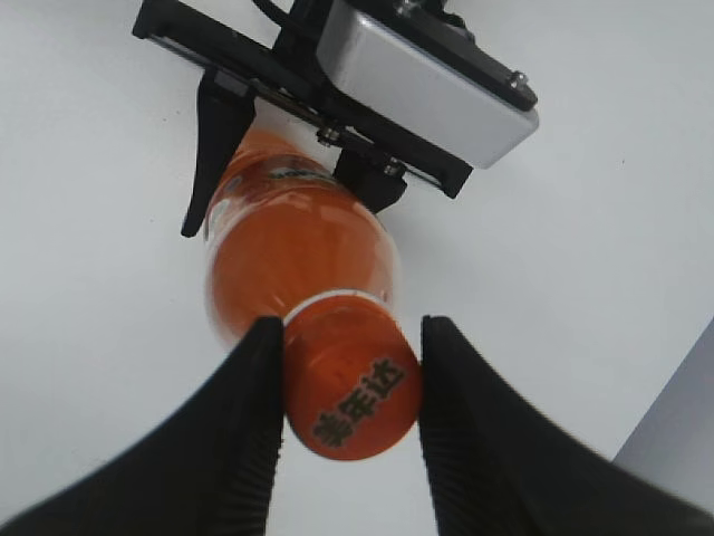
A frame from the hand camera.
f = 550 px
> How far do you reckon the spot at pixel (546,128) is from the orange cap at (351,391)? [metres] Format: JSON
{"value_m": 0.303}
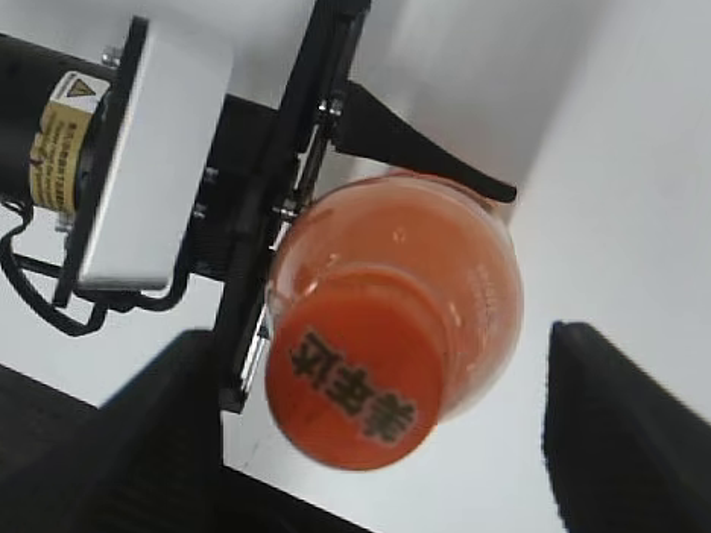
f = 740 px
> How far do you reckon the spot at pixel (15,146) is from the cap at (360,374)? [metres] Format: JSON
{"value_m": 0.180}
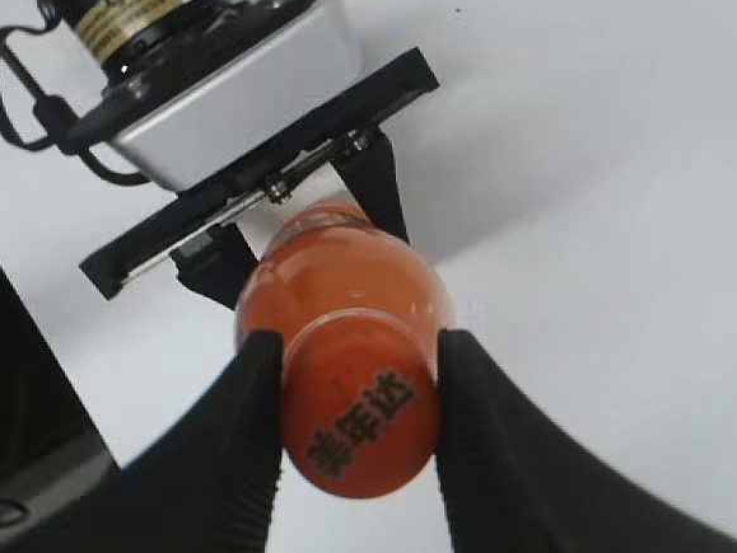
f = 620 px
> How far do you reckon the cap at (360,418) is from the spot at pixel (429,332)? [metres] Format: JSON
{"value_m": 0.036}
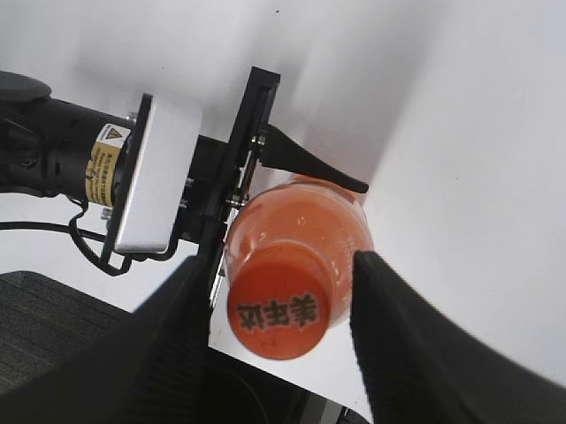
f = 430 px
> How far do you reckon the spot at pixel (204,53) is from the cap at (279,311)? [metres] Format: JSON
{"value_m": 0.277}
